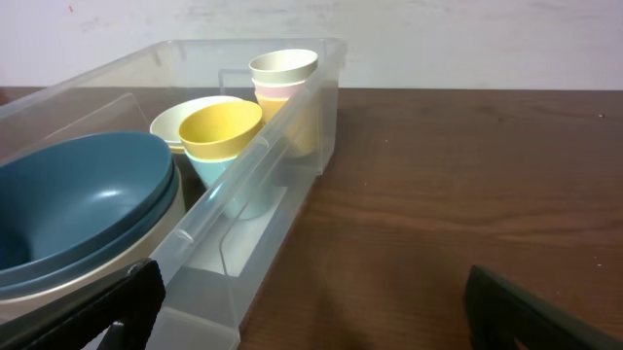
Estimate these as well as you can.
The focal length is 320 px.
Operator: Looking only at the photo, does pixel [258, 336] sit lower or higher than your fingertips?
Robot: Lower
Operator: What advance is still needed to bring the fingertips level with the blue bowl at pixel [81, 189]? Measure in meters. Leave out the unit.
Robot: 0.201
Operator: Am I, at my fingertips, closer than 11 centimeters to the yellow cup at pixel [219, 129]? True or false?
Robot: False
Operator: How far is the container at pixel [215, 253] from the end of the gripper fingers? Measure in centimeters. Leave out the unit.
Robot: 8.9
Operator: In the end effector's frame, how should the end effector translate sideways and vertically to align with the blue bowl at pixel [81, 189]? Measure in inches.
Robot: 8.9 left, 2.8 down
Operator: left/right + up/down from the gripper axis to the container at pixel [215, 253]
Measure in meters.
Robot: 0.050 left, 0.037 down
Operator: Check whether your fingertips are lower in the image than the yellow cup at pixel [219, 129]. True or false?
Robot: True
